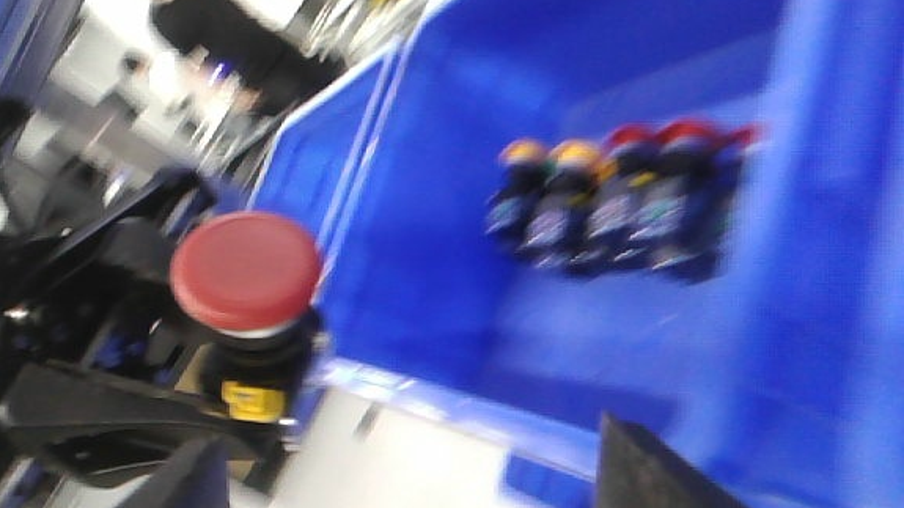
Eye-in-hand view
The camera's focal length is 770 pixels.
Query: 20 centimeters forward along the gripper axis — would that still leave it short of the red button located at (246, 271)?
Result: no
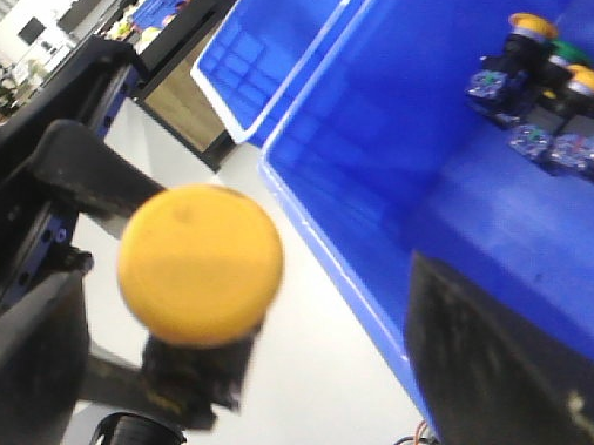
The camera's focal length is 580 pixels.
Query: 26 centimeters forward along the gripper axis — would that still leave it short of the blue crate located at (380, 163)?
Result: yes
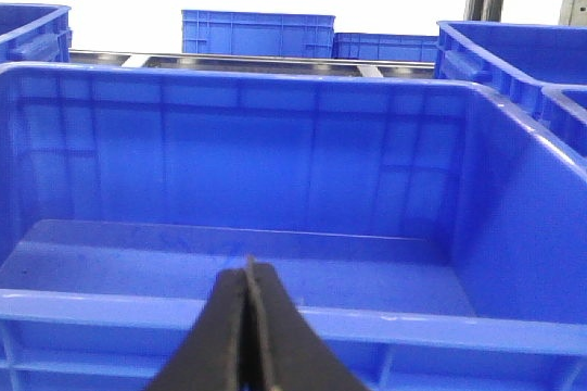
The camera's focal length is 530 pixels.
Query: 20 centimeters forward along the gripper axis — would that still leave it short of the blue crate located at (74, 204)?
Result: yes
